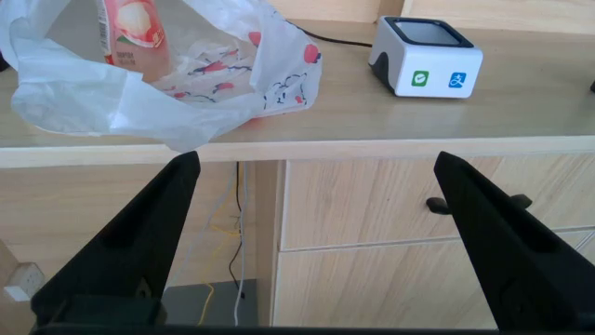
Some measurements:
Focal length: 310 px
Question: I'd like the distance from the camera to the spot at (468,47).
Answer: 328 millimeters

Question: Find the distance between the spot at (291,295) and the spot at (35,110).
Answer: 362 millimeters

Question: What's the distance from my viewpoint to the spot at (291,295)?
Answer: 429 millimeters

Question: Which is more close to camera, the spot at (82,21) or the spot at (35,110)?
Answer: the spot at (35,110)

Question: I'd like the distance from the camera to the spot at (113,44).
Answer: 313 millimeters

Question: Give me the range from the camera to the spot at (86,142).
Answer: 257 millimeters

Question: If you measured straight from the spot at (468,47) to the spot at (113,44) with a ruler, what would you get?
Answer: 378 millimeters

